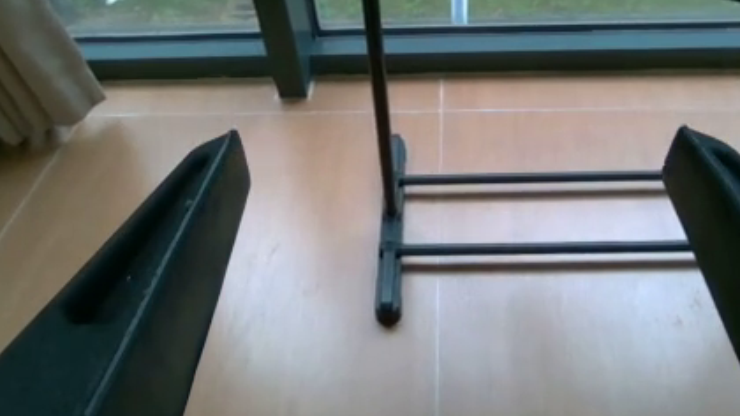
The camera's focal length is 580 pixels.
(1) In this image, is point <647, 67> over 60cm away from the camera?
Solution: yes
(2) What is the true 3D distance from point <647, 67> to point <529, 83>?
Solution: 26.2cm
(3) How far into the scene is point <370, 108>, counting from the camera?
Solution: 115.8cm
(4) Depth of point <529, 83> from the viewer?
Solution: 117.0cm
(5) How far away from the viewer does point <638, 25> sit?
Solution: 118.8cm
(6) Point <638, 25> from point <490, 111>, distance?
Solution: 40.8cm
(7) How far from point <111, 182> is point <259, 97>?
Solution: 32.6cm
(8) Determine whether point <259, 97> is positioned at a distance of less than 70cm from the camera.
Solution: no
